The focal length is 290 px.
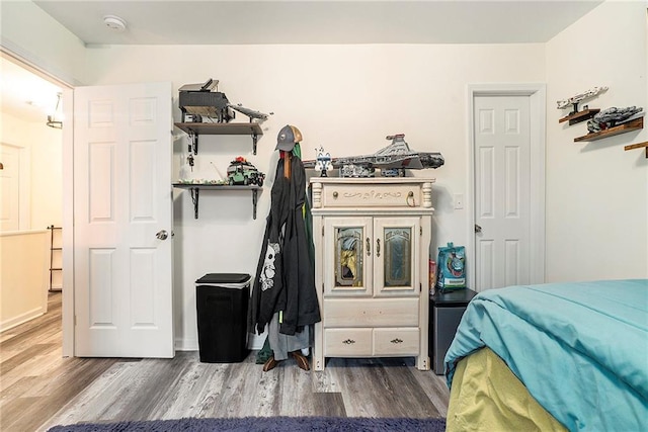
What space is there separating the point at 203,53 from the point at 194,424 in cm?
255

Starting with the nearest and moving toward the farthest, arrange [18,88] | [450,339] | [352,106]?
[450,339]
[352,106]
[18,88]

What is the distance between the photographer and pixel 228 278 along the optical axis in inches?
83.7

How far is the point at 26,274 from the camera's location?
3.02 meters

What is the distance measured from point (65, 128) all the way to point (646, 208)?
156 inches

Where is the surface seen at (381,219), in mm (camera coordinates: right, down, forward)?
(390, 21, 1944)

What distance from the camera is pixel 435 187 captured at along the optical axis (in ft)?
7.75

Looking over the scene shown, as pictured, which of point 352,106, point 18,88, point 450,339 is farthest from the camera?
point 18,88

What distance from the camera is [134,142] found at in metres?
2.18

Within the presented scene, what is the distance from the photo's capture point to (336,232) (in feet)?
6.38

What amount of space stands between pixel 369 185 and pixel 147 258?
1.75 m

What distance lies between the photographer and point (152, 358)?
84.9 inches

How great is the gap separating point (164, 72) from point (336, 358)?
263 centimetres

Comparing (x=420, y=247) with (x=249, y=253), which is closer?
(x=420, y=247)

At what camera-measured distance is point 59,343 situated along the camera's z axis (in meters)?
2.43

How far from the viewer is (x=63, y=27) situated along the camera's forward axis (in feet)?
6.81

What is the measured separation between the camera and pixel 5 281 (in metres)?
2.82

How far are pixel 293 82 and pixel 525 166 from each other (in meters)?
2.07

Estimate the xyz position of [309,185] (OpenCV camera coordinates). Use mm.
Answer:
(-114, -236, 2217)

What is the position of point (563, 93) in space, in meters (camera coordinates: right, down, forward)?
(1.86, -0.95, 2.21)

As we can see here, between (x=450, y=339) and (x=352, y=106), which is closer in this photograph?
(x=450, y=339)

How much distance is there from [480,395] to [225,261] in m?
1.90

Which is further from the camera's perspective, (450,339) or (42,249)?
(42,249)
